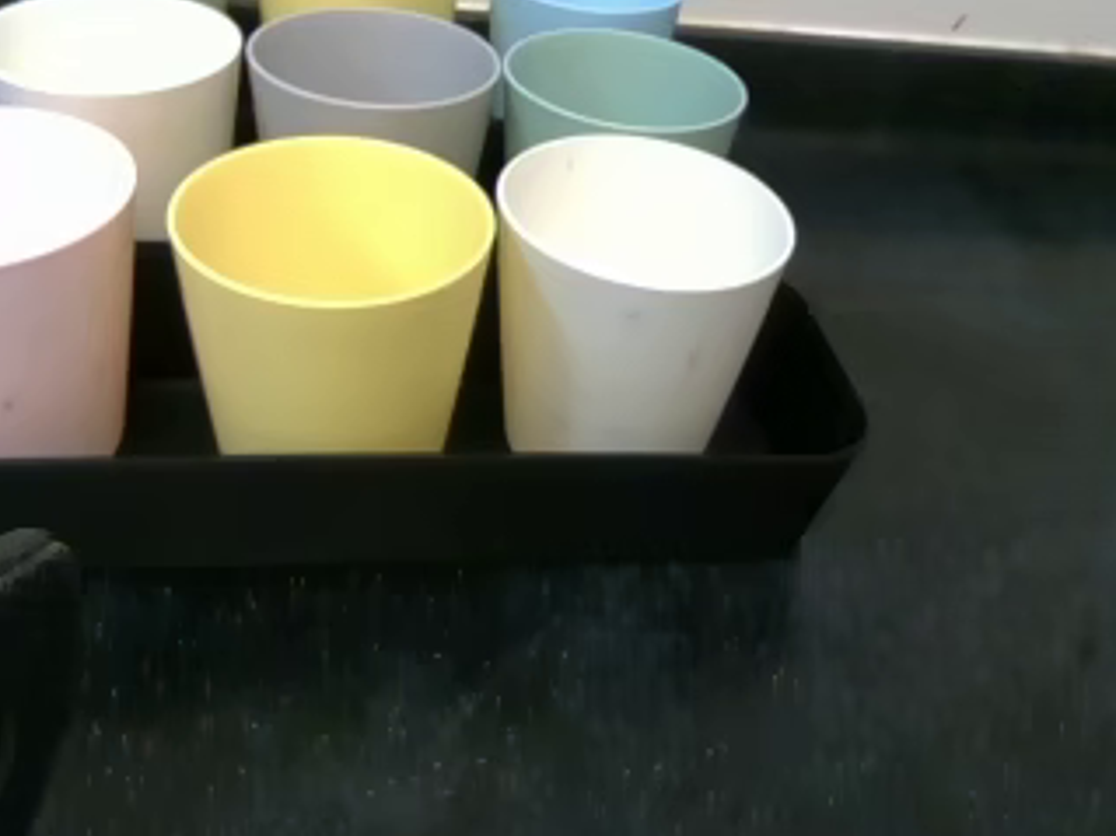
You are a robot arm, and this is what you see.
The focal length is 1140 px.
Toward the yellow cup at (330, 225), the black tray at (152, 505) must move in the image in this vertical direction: up.
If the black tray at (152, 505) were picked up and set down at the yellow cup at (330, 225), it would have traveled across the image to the right.
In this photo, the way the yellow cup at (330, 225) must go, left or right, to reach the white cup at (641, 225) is right.
